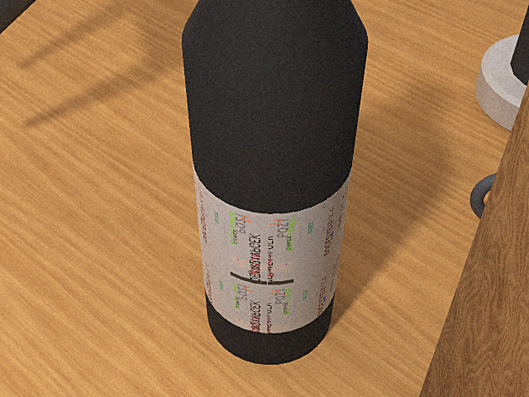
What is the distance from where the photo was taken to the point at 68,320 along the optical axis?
1.694ft

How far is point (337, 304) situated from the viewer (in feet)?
1.73

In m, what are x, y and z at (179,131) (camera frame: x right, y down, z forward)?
(-0.074, -0.058, 0.644)

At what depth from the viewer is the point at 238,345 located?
48.5 centimetres

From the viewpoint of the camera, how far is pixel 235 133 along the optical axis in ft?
1.12

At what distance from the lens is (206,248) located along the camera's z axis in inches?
17.18

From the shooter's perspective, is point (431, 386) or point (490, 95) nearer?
point (431, 386)

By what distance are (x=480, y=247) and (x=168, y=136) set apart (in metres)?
0.38

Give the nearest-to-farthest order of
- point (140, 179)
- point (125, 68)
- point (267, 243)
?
point (267, 243)
point (140, 179)
point (125, 68)

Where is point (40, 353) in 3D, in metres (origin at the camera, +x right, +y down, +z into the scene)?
(-0.151, 0.104, 0.499)

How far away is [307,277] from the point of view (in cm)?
42.8

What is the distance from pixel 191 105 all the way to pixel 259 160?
43mm

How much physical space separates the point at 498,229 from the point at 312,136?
0.10 m

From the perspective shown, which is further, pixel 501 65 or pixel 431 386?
pixel 501 65

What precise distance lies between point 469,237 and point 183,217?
22.1 cm

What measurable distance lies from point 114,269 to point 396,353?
0.21m

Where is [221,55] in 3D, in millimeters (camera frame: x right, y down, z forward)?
(-18, -62, 321)

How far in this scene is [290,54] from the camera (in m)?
0.31

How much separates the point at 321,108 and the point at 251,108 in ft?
0.10

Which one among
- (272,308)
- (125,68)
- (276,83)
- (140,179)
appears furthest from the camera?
(125,68)

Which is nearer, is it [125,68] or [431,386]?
[431,386]

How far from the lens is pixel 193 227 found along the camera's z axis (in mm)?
572

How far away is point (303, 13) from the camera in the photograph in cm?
31.0
